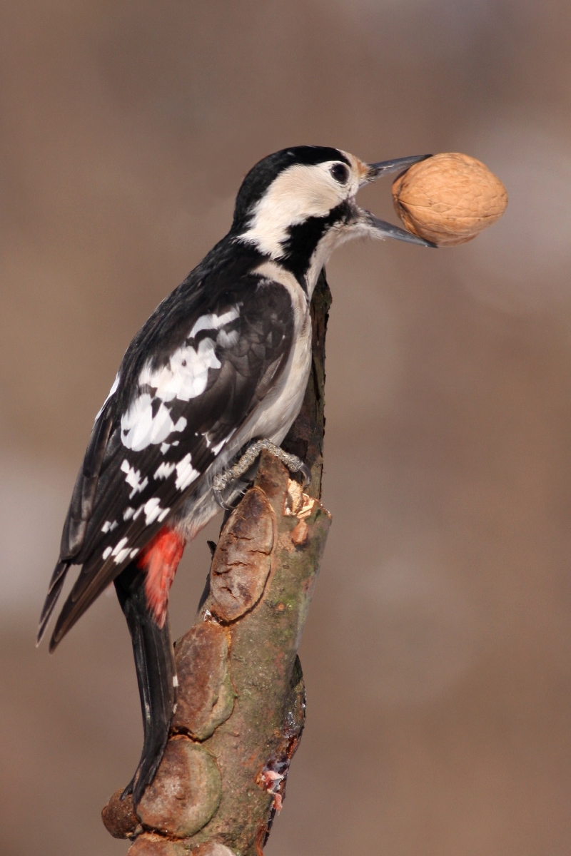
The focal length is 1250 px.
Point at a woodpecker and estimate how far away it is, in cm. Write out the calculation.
Location: (207, 402)
Edge pixels: (125, 792), (320, 150)
Span in the image = √((320 − 125)² + (792 − 150)²) = 671 px
True span ≈ 22.3 cm
Distance = focal length × true span / span in the image = 1250 × 22.3 / 671 = 41.5 cm
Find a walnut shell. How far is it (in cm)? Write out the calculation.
Location: (449, 198)
Edge pixels: (393, 198), (507, 197)
Span in the image = √((507 − 393)² + (198 − 197)²) = 114 px
True span ≈ 3.9 cm
Distance = focal length × true span / span in the image = 1250 × 3.9 / 114 = 42.8 cm
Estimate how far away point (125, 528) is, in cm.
39.6
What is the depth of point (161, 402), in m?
0.410
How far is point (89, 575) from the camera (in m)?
0.389
